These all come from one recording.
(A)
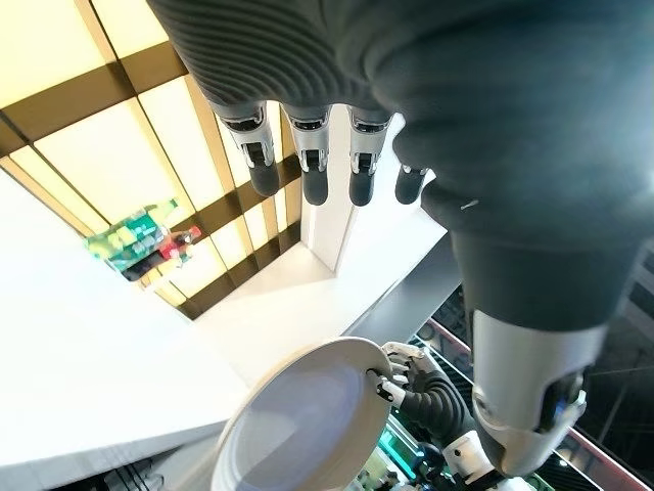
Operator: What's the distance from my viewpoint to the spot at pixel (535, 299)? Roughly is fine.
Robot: 0.07 m
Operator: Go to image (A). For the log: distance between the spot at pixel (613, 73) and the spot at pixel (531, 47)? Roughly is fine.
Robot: 0.01 m
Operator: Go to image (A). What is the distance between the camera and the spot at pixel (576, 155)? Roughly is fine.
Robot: 0.05 m
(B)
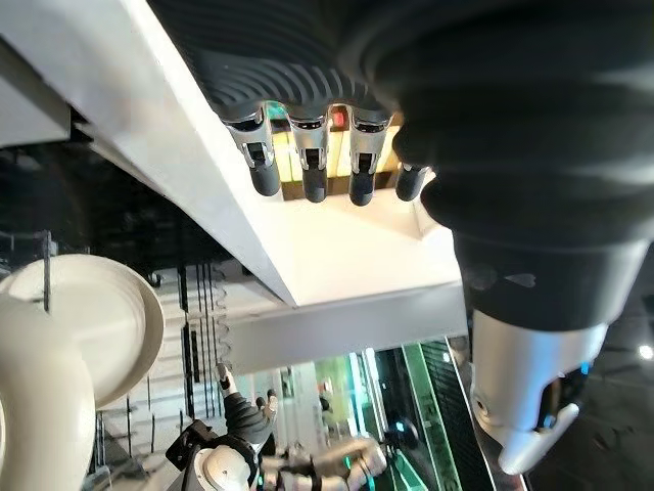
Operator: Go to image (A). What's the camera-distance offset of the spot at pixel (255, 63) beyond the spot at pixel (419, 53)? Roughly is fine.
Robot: 0.02 m
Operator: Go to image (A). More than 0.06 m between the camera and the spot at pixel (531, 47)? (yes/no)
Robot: no
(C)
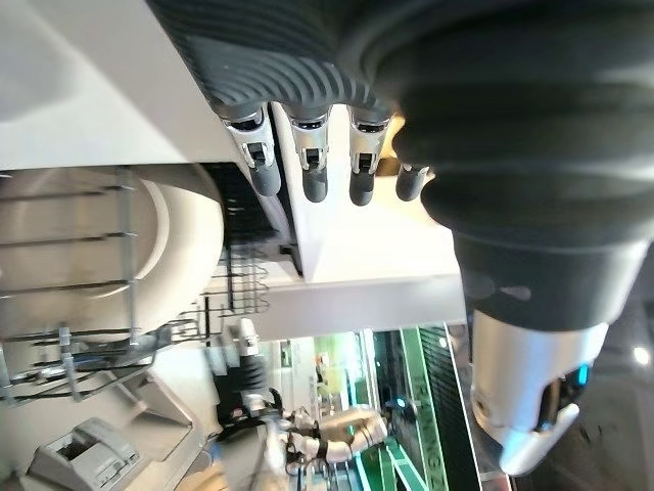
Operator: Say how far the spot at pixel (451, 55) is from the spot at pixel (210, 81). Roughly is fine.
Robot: 0.06 m
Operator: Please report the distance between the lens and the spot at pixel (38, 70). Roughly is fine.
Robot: 0.13 m
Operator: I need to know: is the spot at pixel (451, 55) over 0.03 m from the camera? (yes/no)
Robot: yes
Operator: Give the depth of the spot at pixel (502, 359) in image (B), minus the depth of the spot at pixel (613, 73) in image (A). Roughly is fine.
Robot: 0.04 m
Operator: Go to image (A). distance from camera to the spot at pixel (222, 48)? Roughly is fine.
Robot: 0.07 m
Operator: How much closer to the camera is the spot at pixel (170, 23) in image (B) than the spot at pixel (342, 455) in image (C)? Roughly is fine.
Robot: 1.06 m
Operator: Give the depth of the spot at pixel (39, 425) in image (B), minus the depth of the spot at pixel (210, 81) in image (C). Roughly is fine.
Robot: 0.12 m
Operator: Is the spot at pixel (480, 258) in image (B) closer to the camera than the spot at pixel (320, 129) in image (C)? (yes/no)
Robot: yes
